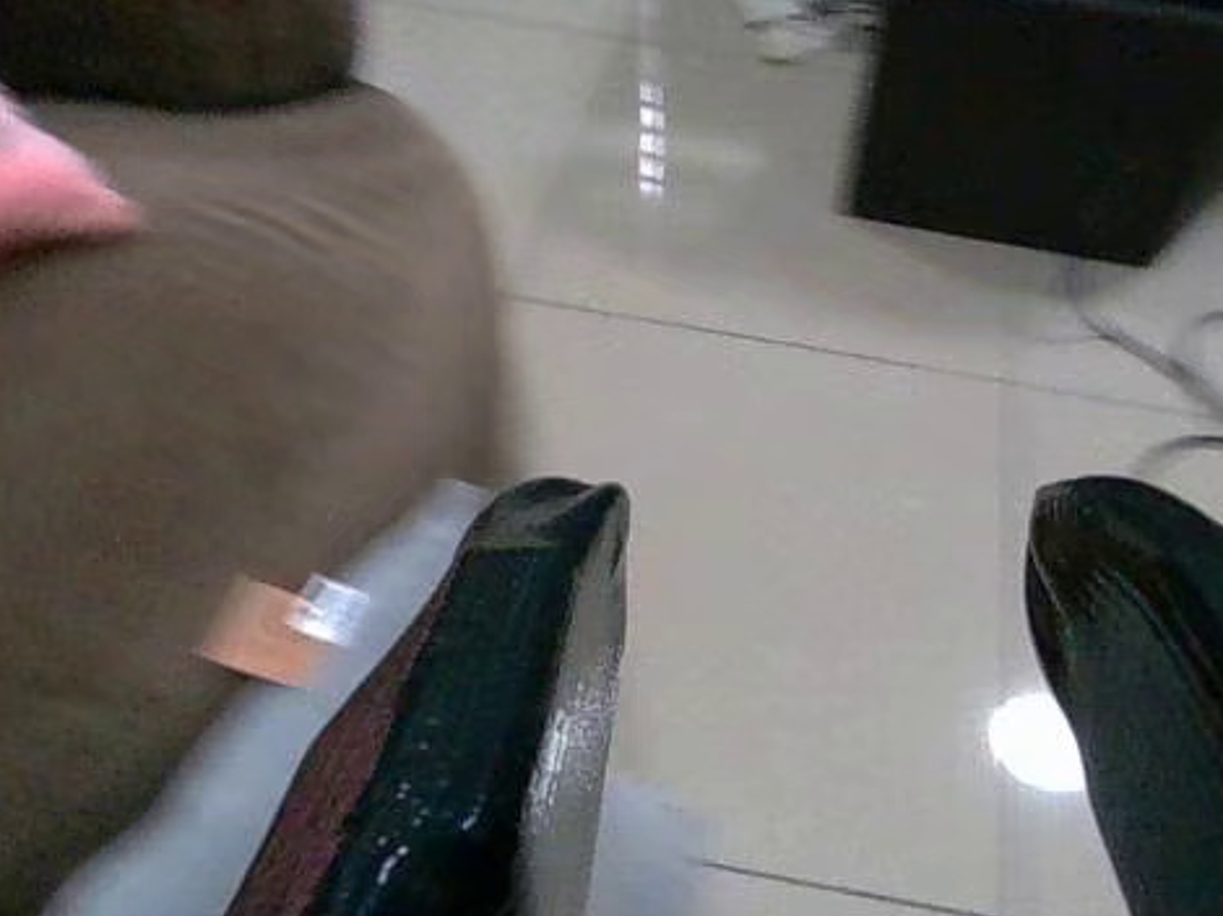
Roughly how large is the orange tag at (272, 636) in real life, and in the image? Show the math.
Physical span ~ 5.5 cm
Edges: (221, 611), (319, 660)
Span in pixels = sqrt((319 - 221)**2 + (660 - 611)**2) = 110 px
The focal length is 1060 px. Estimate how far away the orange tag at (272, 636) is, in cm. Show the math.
Distance = focal length * physical span / span in pixels = 1060 * 5.5 / 110 = 53.0 cm
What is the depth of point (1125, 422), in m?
1.070
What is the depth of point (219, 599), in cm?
51.1
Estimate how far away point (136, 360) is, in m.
0.559
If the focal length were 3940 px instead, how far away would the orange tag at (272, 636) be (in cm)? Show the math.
Distance = focal length * physical span / span in pixels = 3940 * 5.5 / 110 = 197.0 cm
